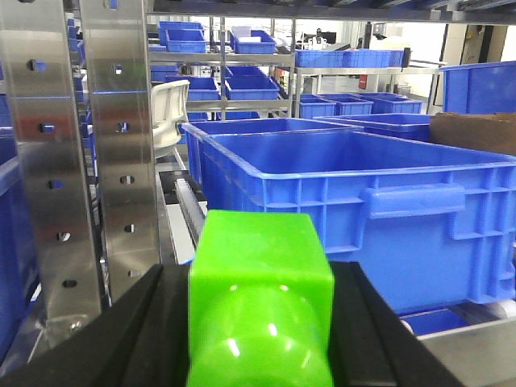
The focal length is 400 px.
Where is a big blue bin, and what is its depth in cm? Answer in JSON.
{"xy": [363, 202], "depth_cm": 37.9}
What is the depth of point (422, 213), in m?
0.386
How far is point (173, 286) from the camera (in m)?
0.104
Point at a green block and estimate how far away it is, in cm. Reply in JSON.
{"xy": [260, 267], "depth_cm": 9.0}
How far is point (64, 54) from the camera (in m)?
0.321
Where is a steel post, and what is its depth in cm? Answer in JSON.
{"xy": [48, 161], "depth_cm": 33.9}
